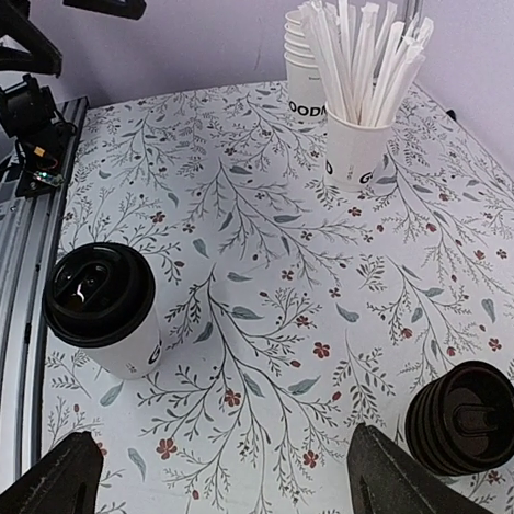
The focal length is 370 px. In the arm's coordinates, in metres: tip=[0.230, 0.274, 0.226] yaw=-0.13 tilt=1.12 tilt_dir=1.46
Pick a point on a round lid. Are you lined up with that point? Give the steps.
Round lid: pixel (101, 287)
Where the gripper would land, going straight down: (235, 494)
Offset right in the image ≈ -0.086 m
Offset up in the image ≈ 0.127 m
Image right, in the arm's axes = (cos(yaw), sin(yaw)) = (cos(-0.13), sin(-0.13)) = (0.992, -0.130)
Image up, in the arm's axes = (-sin(yaw), cos(yaw)) = (0.130, 0.992)
Move = offset right × image right + offset up × image up = -0.086 × (0.992, -0.130) + 0.127 × (0.130, 0.992) = (-0.069, 0.137) m
Goal = tip + move = (0.230, 0.274) + (-0.069, 0.137) = (0.161, 0.411) m
Length of the move = √((-0.069)² + 0.137²) = 0.153 m
Lined up (within 0.02 m)? 0.153 ≥ 0.02, so no
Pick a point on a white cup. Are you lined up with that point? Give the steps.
White cup: pixel (354, 147)
Where the gripper would land, going straight down: (235, 494)
Offset right in the image ≈ 0.159 m
Offset up in the image ≈ 0.342 m
Image right, in the arm's axes = (cos(yaw), sin(yaw)) = (cos(-0.13), sin(-0.13)) = (0.992, -0.130)
Image up, in the arm's axes = (-sin(yaw), cos(yaw)) = (0.130, 0.992)
Move = offset right × image right + offset up × image up = 0.159 × (0.992, -0.130) + 0.342 × (0.130, 0.992) = (0.202, 0.319) m
Goal = tip + move = (0.230, 0.274) + (0.202, 0.319) = (0.432, 0.593) m
Length of the move = √(0.202² + 0.319²) = 0.378 m
Lined up (within 0.02 m)? 0.378 ≥ 0.02, so no
